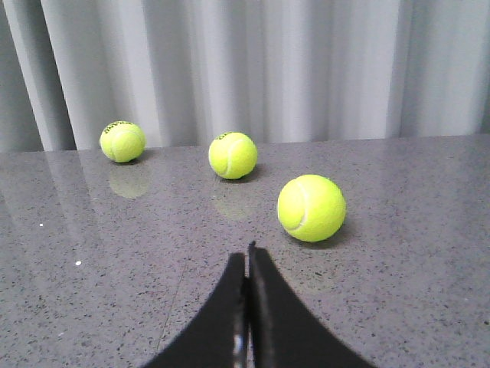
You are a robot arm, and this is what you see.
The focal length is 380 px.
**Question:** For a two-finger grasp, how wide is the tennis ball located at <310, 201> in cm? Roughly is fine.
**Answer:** 7 centimetres

